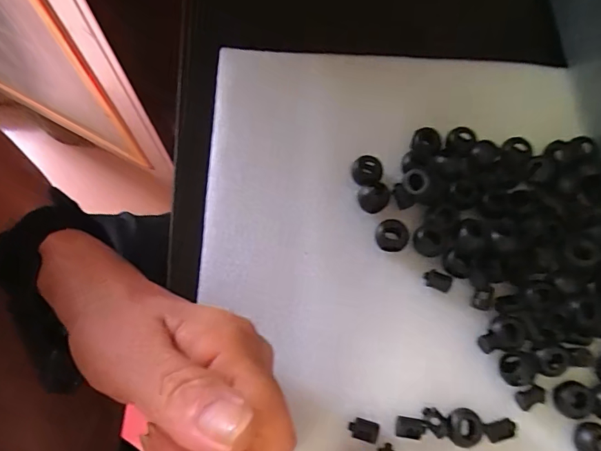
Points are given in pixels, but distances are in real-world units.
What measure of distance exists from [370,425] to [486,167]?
0.499 ft

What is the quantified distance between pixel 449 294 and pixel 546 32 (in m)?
0.261

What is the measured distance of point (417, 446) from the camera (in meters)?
0.217

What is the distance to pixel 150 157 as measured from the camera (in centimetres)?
83.6

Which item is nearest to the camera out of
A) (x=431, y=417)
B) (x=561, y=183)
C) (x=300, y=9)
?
(x=431, y=417)

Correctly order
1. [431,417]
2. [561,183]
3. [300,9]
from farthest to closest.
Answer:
[300,9] → [561,183] → [431,417]

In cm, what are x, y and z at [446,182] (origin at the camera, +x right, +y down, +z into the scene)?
(8.0, -2.4, 25.1)

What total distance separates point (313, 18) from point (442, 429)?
28.9 cm

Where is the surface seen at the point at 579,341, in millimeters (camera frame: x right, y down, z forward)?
(143, 59, 233)

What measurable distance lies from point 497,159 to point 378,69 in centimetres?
9.1

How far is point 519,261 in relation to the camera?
237mm

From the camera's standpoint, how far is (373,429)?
218mm

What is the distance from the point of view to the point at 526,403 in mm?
225

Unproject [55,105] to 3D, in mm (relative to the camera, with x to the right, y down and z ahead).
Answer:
(-456, -222, 845)

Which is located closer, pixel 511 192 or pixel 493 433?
pixel 493 433

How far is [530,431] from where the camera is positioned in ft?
0.728

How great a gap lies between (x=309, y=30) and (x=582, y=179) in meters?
0.226

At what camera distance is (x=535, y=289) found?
0.238m

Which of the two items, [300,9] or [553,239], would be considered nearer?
[553,239]

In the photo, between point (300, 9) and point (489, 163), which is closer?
point (489, 163)

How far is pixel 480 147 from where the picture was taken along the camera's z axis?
256 millimetres

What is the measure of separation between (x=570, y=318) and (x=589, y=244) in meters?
0.039

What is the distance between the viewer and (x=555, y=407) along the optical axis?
22.5 cm
